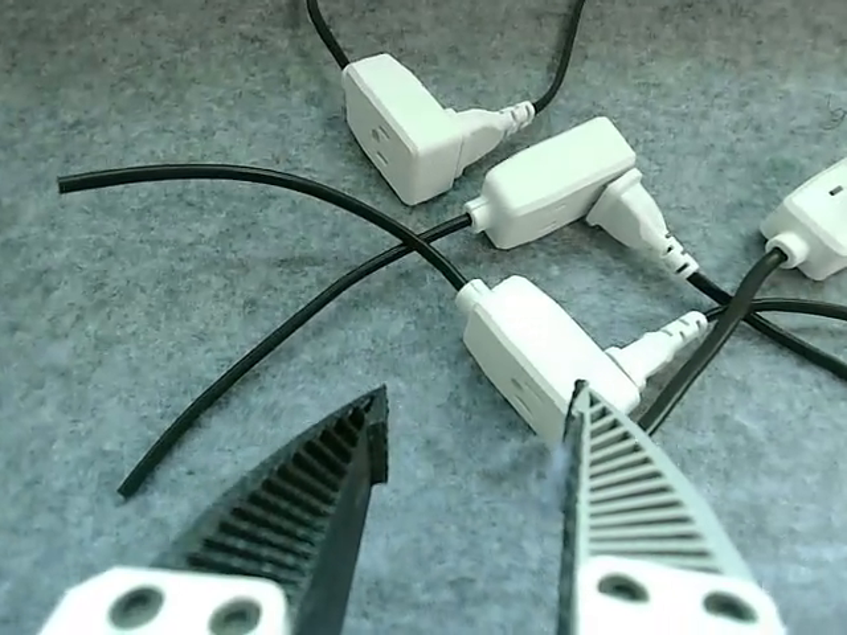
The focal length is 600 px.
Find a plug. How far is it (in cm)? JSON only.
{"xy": [545, 185], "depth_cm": 18.4}
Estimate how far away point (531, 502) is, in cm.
16.8
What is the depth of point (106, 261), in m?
0.197
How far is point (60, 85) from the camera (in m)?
0.232
